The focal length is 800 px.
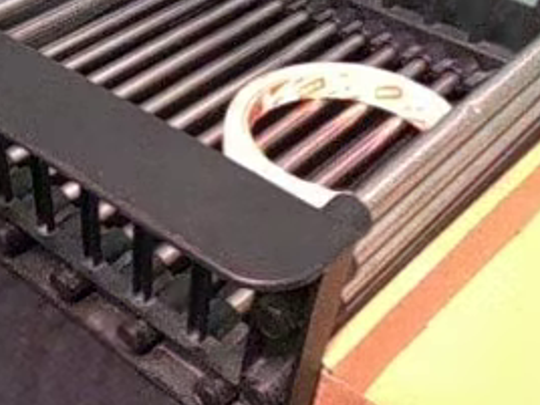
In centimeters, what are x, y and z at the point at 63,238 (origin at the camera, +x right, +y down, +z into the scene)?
(-6.9, 1.2, 26.1)

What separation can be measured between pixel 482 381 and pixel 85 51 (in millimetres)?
223

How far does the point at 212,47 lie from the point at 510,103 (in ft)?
0.512

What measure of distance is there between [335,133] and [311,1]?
0.361 feet

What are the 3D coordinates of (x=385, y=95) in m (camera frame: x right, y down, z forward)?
(0.046, -0.043, 0.348)

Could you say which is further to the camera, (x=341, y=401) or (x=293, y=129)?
(x=293, y=129)

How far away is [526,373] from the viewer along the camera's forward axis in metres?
0.265

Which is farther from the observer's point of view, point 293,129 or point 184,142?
point 293,129

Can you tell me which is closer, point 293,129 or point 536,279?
point 536,279

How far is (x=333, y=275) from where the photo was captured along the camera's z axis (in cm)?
17.7

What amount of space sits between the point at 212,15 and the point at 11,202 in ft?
0.559

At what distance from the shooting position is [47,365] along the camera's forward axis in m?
0.244

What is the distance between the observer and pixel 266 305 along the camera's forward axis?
0.627 ft

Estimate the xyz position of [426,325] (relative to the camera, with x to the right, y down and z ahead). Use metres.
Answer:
(0.052, 0.042, 0.275)

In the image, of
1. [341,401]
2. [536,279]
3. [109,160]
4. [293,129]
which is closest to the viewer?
[109,160]

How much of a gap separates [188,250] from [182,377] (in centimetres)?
8.6

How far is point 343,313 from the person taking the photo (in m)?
0.222

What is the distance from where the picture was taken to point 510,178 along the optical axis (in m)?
0.279

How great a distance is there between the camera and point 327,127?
1.105ft

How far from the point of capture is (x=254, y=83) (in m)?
0.334

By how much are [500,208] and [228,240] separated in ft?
0.441

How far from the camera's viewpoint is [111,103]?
206mm

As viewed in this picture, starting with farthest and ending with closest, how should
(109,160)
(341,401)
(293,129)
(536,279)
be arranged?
1. (293,129)
2. (536,279)
3. (341,401)
4. (109,160)
